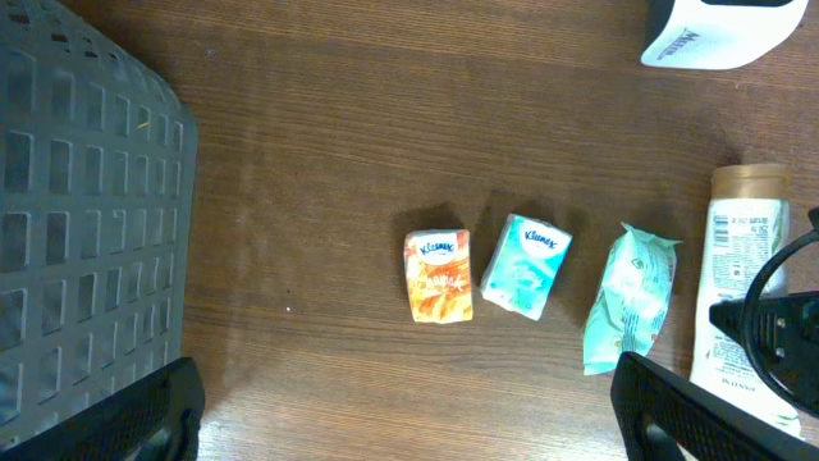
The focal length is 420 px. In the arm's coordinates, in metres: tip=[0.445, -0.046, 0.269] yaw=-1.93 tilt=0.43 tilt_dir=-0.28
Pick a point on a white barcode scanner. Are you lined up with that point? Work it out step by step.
White barcode scanner: pixel (707, 33)
Going straight down, the gripper lands at: (421, 265)
Gap right in the image: about 0.208 m
Gap up in the image: about 0.174 m
Image right, in the arm's axes = (cos(yaw), sin(yaw)) = (cos(-1.93), sin(-1.93)) = (-0.352, -0.936)
Image up, in the arm's axes = (-sin(yaw), cos(yaw)) = (0.936, -0.352)
Move = gap right * image right + gap up * image up = 0.208 * (-0.352, -0.936) + 0.174 * (0.936, -0.352) = (0.090, -0.256) m
New position = tip + move = (0.445, -0.046) + (0.090, -0.256) = (0.535, -0.302) m
Distance to move = sqrt(0.090^2 + (-0.256)^2) = 0.271 m
Lined up (within 0.02 m)? 0.271 >= 0.02, so no
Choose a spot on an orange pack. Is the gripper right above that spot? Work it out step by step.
Orange pack: pixel (437, 249)
Going straight down, the gripper lands at: (421, 265)
Gap right in the image: about 0.012 m
Gap up in the image: about 0.013 m
Image right, in the arm's axes = (cos(yaw), sin(yaw)) = (cos(-1.93), sin(-1.93)) = (-0.352, -0.936)
Image up, in the arm's axes = (-sin(yaw), cos(yaw)) = (0.936, -0.352)
Move = gap right * image right + gap up * image up = 0.012 * (-0.352, -0.936) + 0.013 * (0.936, -0.352) = (0.008, -0.016) m
New position = tip + move = (0.445, -0.046) + (0.008, -0.016) = (0.453, -0.062) m
Distance to move = sqrt(0.008^2 + (-0.016)^2) = 0.018 m
Lined up (within 0.02 m)? 0.018 < 0.02, so yes
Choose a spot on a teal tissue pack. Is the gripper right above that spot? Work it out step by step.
Teal tissue pack: pixel (532, 243)
Going straight down, the gripper lands at: (421, 265)
Gap right in the image: about 0.090 m
Gap up in the image: about 0.018 m
Image right, in the arm's axes = (cos(yaw), sin(yaw)) = (cos(-1.93), sin(-1.93)) = (-0.352, -0.936)
Image up, in the arm's axes = (-sin(yaw), cos(yaw)) = (0.936, -0.352)
Move = gap right * image right + gap up * image up = 0.090 * (-0.352, -0.936) + 0.018 * (0.936, -0.352) = (-0.015, -0.091) m
New position = tip + move = (0.445, -0.046) + (-0.015, -0.091) = (0.430, -0.137) m
Distance to move = sqrt((-0.015)^2 + (-0.091)^2) = 0.092 m
Lined up (within 0.02 m)? 0.092 >= 0.02, so no
